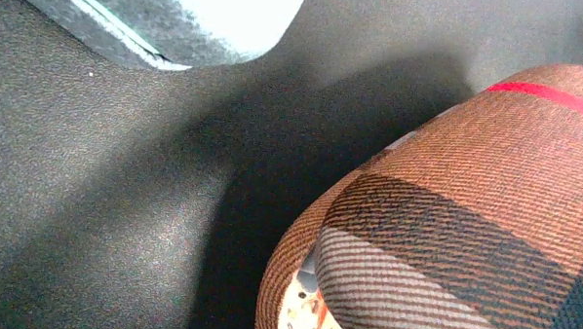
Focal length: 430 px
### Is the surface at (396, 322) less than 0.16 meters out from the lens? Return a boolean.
True

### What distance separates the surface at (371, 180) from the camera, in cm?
9.0 centimeters

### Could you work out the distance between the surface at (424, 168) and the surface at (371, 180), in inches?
0.5 inches

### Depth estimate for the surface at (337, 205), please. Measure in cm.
8.7 centimeters

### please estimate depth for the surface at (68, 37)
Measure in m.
0.070 meters

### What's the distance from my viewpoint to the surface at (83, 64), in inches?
2.8 inches

